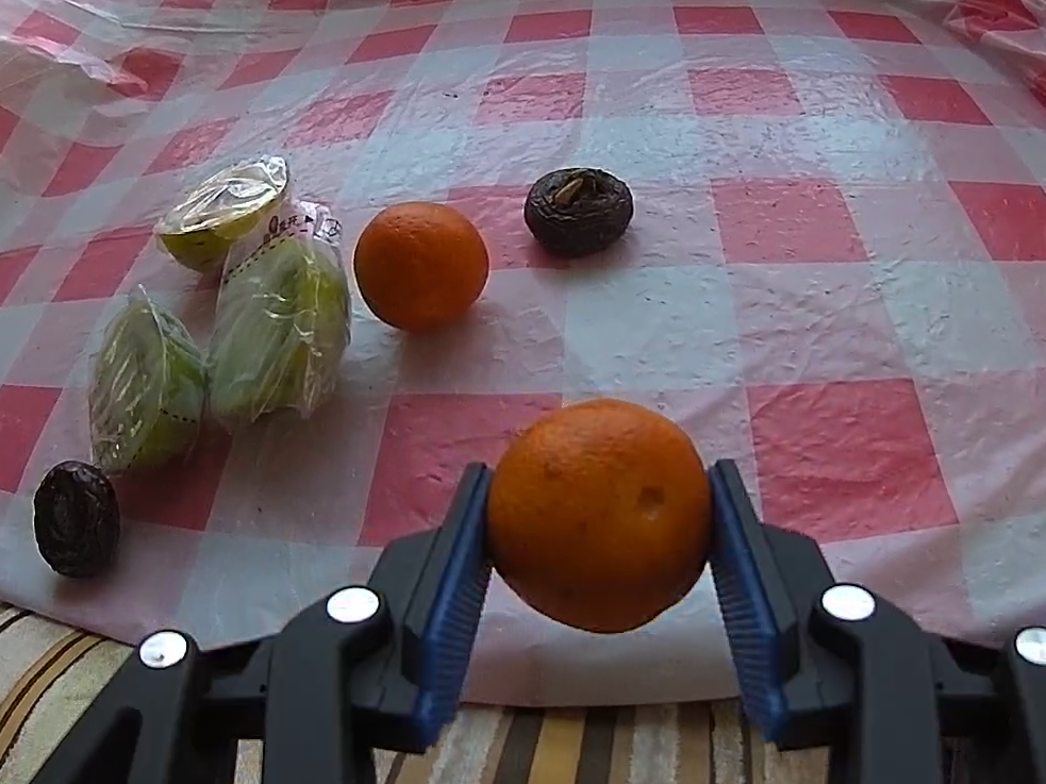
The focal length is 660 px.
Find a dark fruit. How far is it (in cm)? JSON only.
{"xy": [574, 207], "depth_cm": 23.6}
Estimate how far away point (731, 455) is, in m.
0.185
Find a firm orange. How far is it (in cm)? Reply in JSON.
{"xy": [597, 496], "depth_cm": 9.9}
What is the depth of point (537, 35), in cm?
40.4
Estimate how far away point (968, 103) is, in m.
0.324
